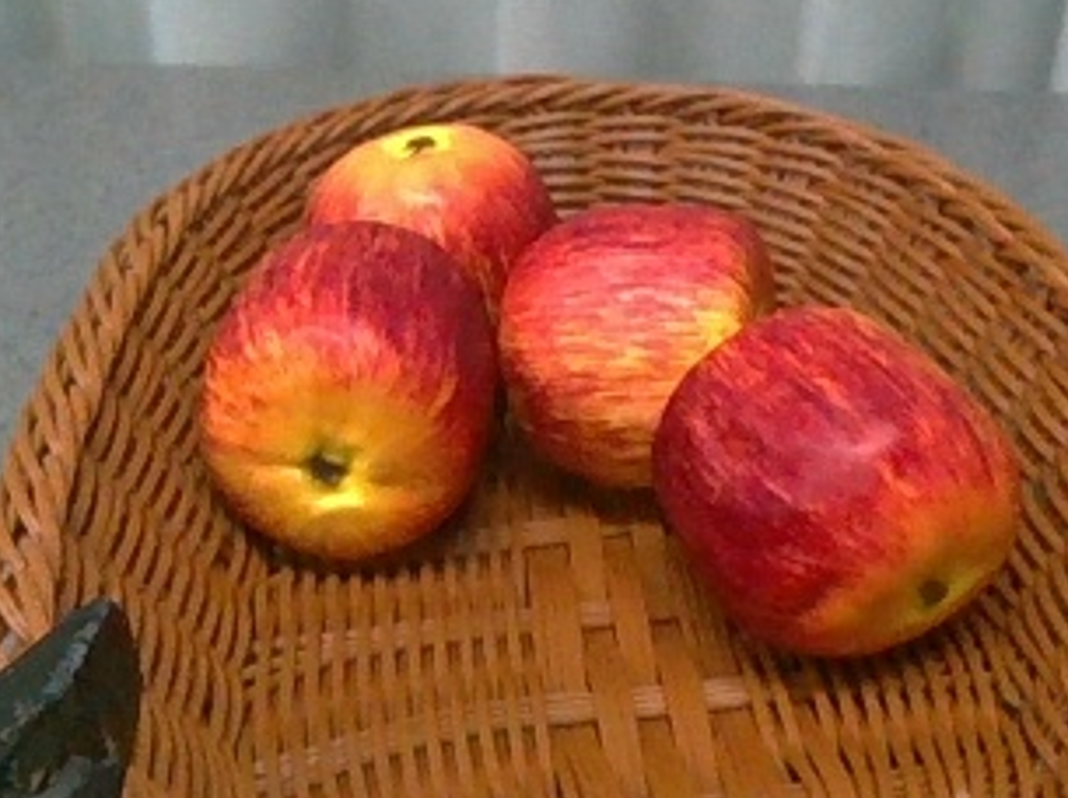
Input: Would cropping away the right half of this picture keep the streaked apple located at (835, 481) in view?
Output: no
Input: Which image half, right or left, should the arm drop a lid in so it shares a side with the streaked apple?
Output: right
